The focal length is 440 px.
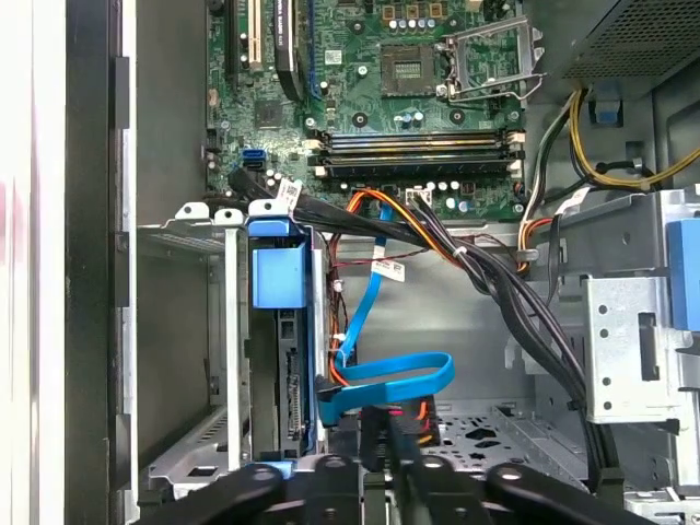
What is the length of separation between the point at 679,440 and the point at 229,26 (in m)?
0.380

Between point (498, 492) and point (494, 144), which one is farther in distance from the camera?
point (494, 144)

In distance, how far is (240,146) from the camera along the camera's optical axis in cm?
33.5

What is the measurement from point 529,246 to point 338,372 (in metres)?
0.166

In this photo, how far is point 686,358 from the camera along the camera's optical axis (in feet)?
0.589

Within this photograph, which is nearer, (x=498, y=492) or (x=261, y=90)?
(x=498, y=492)

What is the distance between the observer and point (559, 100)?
0.335 meters

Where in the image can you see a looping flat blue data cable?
(405, 377)

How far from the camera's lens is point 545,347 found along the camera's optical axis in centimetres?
21.9

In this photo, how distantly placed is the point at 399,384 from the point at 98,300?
0.131m

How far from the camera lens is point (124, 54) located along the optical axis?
0.185 meters

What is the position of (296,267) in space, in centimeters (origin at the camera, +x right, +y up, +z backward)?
(-2.2, 0.1, -19.0)

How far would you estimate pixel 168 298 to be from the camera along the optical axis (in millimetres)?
268

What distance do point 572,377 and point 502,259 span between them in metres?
0.134

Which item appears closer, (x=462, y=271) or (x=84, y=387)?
(x=84, y=387)

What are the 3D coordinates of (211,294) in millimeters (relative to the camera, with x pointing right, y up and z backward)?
(-109, -21, -345)

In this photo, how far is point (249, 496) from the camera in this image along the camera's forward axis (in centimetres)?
9.9

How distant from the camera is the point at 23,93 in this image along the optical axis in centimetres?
36.3
